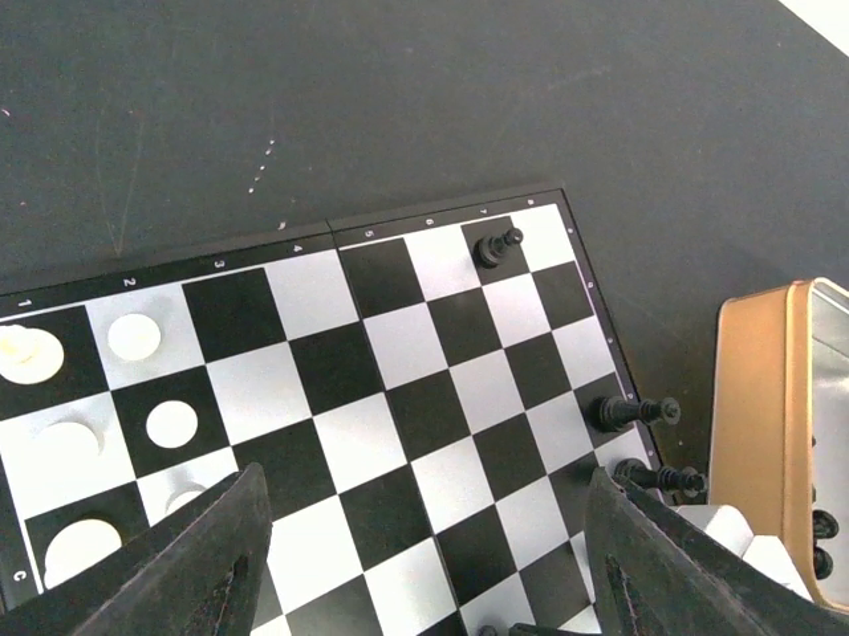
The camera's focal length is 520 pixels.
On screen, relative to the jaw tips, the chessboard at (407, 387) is higher.
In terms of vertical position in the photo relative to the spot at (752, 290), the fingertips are further down.
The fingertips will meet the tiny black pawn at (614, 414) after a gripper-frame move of 91 mm right, 81 mm down and 141 mm forward.
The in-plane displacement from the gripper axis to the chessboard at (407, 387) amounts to 10 mm left and 51 mm down.
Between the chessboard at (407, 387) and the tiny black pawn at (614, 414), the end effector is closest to the chessboard.
